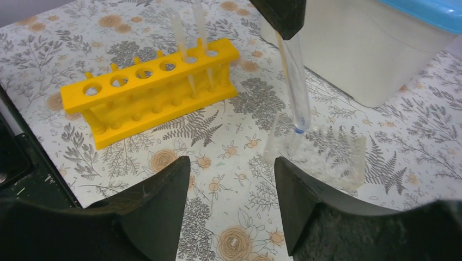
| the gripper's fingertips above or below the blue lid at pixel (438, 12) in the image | below |
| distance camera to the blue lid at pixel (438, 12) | 246 millimeters |
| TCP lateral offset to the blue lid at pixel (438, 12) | 217 millimeters right |
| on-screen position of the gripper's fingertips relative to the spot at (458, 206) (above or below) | above |
